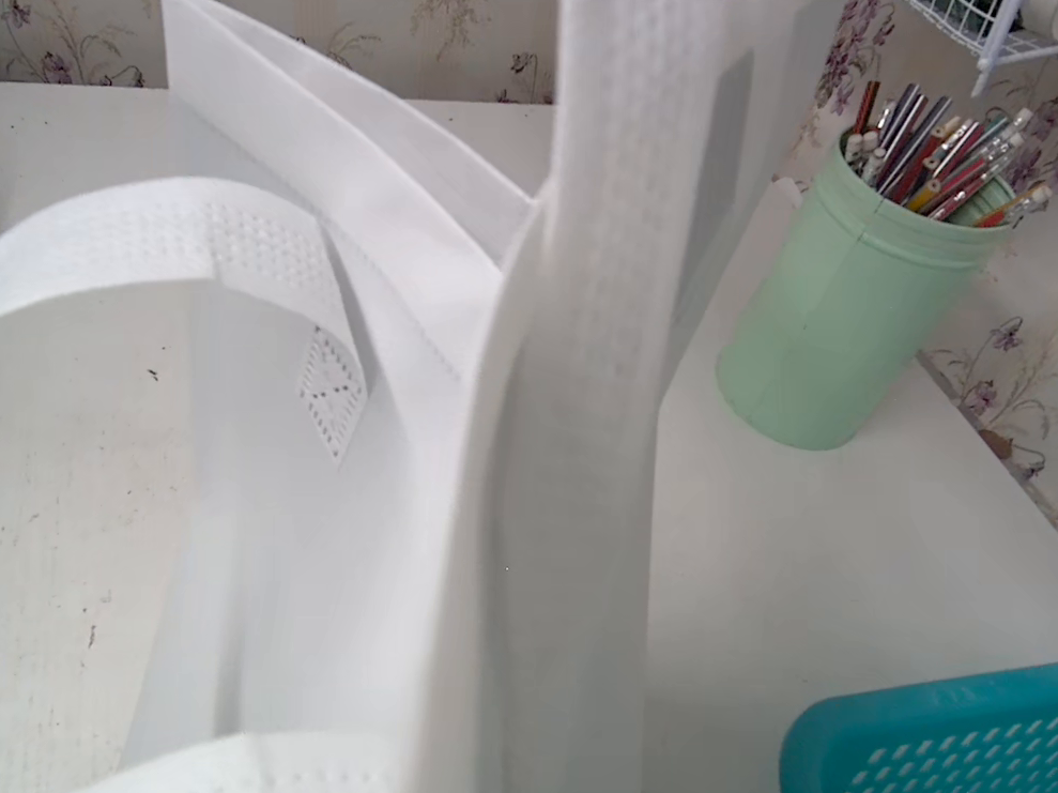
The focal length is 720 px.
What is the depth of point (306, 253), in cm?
12.6
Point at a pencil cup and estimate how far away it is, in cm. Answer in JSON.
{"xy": [875, 269], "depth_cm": 38.7}
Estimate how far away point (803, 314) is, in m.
0.425
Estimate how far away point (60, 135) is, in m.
0.555
